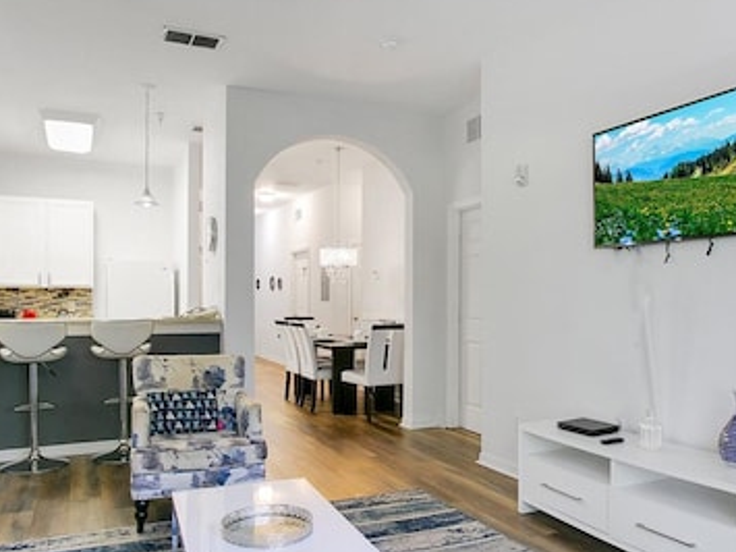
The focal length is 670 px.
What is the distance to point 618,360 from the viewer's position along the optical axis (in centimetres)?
349

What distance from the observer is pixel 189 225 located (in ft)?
24.6

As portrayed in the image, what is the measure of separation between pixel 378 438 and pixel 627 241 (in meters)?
2.95

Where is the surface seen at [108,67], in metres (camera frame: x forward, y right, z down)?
(5.03, -1.86, -1.49)

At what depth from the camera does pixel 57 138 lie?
620cm

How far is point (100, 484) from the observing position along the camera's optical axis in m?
4.34

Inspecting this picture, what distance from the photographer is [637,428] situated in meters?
3.34

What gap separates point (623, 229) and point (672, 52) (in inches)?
34.3

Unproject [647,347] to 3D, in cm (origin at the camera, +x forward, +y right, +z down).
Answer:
(323, 137, 35)

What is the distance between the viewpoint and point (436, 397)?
609 centimetres

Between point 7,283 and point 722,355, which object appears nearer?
point 722,355

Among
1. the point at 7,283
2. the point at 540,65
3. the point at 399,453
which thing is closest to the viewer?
the point at 540,65

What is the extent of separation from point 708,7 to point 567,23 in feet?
3.24

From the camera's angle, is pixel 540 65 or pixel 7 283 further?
pixel 7 283

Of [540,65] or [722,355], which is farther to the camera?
[540,65]

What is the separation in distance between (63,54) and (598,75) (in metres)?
3.54

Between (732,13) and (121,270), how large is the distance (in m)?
7.11

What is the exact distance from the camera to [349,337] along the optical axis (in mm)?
8846

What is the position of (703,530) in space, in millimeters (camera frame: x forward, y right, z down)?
(2521, 1312, 991)

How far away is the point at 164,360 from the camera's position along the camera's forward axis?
3920mm

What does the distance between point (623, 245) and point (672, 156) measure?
0.52 metres

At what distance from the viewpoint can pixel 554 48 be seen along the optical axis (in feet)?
13.3

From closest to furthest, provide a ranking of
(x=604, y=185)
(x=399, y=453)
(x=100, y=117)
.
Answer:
(x=604, y=185) → (x=399, y=453) → (x=100, y=117)
